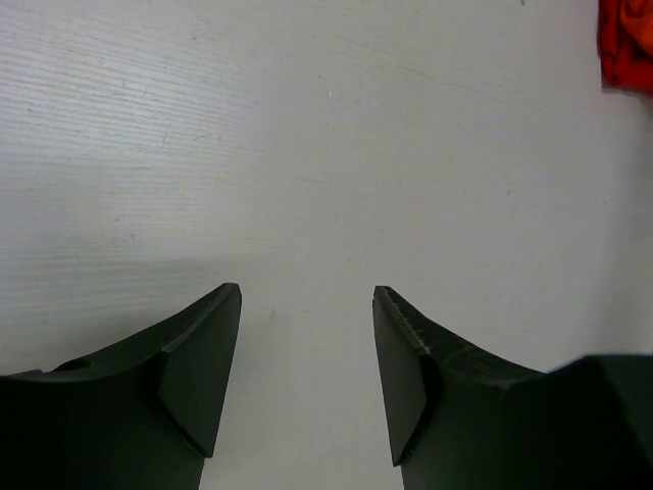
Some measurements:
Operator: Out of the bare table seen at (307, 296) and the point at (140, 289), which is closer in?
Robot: the point at (140, 289)
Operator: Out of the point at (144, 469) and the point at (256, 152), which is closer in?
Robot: the point at (144, 469)
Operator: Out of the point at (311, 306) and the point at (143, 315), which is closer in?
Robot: the point at (143, 315)
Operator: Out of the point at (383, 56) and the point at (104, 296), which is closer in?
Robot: the point at (104, 296)
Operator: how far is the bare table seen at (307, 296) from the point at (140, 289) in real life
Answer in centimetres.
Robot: 10.5 centimetres
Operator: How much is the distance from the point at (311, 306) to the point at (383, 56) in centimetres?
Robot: 18.6 centimetres
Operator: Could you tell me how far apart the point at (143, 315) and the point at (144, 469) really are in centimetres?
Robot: 15.1 centimetres
